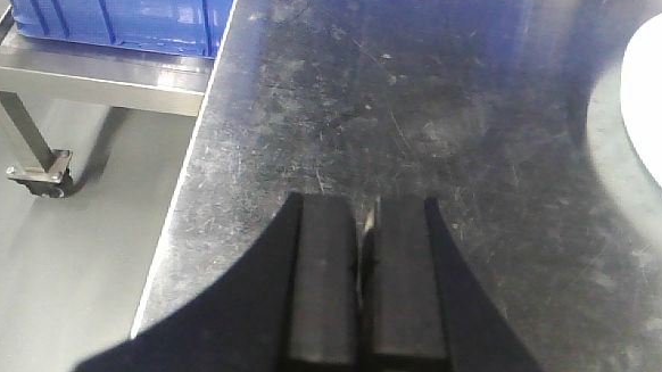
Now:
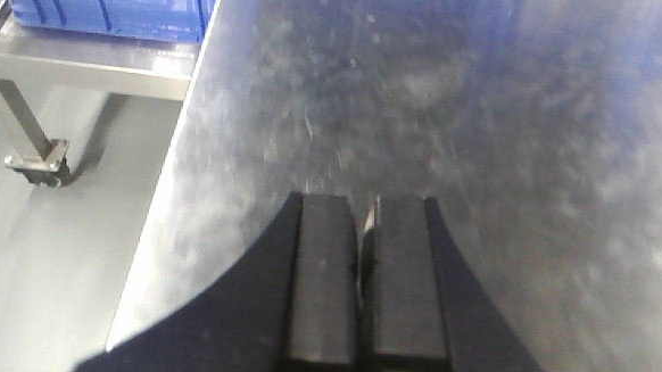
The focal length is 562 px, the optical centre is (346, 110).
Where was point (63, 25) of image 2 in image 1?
[66, 37]
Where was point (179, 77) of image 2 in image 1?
[185, 92]
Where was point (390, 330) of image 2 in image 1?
on the gripper
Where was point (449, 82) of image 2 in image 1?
[471, 129]
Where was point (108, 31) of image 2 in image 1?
[112, 43]
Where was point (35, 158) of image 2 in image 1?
[37, 169]
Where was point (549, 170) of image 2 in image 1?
[581, 231]
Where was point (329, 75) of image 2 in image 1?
[342, 122]
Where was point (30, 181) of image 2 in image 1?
[32, 192]
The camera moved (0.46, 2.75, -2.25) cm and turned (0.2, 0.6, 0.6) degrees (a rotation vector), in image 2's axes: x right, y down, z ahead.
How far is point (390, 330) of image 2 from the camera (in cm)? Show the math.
Match in image 1: it moves with the camera, so can't triangulate
Depth by eye ≈ 8.0 cm
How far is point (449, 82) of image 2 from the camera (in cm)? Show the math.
Match in image 1: (471, 129)
Lens distortion: small
Corrected for the turn = (471, 129) rotated by (-0.2, -0.6, -0.6) degrees = (465, 130)
Shift in y = 130 − 82 = 48 px
Pixels from centre = 130 − 110 = 20 px
Depth = (focal length × move down − pixels from centre × move ahead) ÷ shift = (562 × 2.75 − 20 × (-2.25)) ÷ 48 = (1545.5 − (-45)) ÷ 48 = 1590.5 ÷ 48 = 33.1 cm
